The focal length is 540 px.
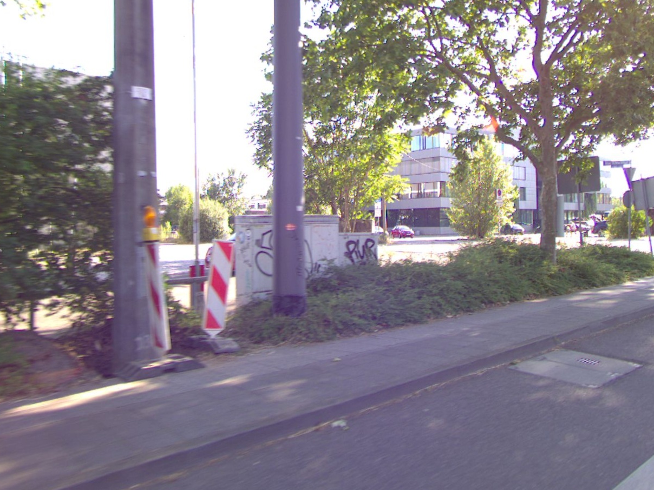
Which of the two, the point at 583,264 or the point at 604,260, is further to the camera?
the point at 604,260

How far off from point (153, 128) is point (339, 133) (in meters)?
18.1

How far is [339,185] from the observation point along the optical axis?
25433 mm

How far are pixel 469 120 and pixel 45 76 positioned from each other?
1092 centimetres

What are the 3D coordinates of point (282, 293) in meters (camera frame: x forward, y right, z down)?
(7.07, -0.59, 0.61)

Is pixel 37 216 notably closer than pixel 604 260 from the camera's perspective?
Yes

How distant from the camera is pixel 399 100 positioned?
14057mm

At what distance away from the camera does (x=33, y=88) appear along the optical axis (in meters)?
5.68

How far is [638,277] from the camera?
13.4 m

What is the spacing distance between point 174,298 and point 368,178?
20.0 metres

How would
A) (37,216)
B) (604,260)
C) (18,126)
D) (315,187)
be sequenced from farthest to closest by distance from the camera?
(315,187) → (604,260) → (37,216) → (18,126)

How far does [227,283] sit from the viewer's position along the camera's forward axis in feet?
21.2

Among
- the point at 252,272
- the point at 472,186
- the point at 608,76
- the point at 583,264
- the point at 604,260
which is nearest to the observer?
the point at 252,272

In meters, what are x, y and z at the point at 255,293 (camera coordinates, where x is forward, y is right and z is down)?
(8.67, -1.16, 0.74)

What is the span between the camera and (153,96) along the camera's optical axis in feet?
18.6

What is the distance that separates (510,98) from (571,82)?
130cm

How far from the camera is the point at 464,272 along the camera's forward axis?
9563mm

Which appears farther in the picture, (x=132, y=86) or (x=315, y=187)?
(x=315, y=187)

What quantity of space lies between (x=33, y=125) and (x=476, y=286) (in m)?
7.04

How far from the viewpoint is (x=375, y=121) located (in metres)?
13.5

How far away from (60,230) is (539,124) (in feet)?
33.6

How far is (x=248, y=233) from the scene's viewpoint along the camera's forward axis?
8710 millimetres

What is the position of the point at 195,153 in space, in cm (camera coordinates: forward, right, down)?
(851, -213, -142)
